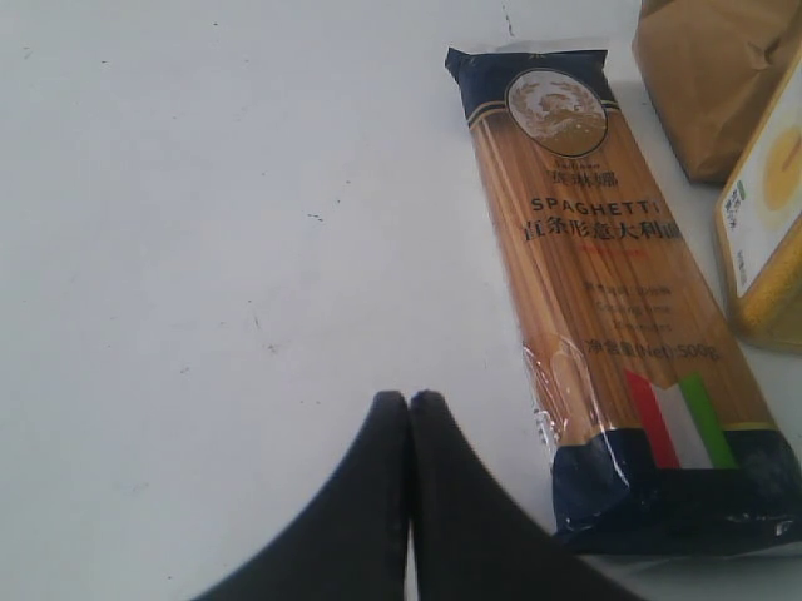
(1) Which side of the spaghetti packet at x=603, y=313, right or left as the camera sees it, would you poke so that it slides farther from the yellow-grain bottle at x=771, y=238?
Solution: Right
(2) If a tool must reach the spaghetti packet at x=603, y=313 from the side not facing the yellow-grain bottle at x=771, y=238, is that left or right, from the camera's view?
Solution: Left
